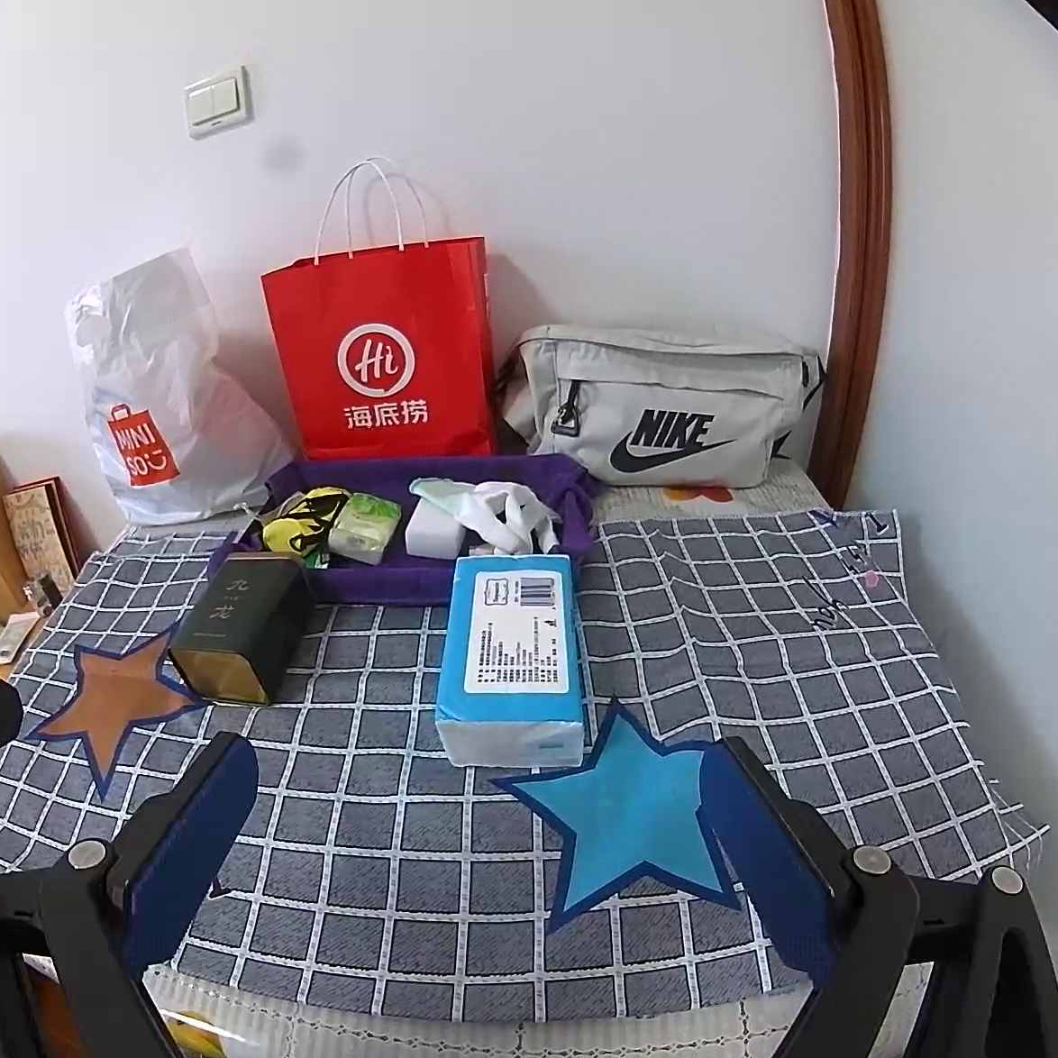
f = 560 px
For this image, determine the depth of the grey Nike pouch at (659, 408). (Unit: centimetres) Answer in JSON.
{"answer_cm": 55.6}
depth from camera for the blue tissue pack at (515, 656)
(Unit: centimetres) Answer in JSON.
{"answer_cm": 35.5}
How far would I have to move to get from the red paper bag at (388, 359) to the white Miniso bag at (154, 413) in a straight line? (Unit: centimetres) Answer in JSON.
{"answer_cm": 26.4}
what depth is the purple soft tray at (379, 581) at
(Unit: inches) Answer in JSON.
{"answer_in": 18.5}
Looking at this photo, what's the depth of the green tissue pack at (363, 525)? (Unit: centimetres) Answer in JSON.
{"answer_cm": 53.2}
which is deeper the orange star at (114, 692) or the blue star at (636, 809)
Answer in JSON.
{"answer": "orange star"}
